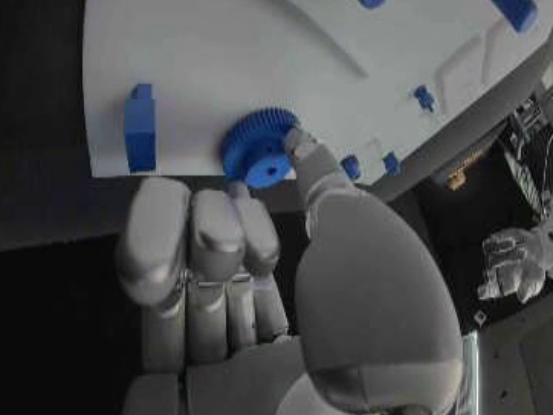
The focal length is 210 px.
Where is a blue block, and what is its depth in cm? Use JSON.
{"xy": [142, 128], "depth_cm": 6.3}
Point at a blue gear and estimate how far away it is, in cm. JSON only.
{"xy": [257, 147], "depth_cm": 12.0}
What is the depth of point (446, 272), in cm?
231.8
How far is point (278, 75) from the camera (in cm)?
10.1
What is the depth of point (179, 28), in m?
0.060
